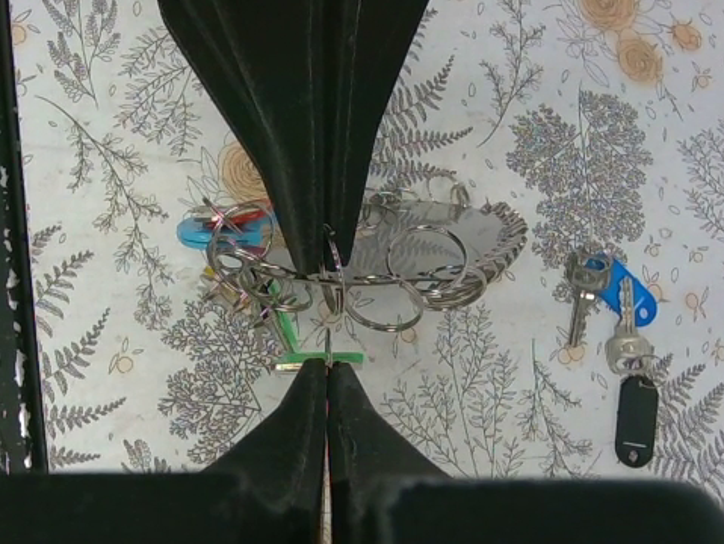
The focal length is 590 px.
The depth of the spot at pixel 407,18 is 0.110 m.
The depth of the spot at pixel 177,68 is 0.302 m.
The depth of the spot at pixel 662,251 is 0.342 m.
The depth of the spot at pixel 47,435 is 0.256 m.
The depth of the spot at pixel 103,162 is 0.285 m.
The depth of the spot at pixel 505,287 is 0.317 m.
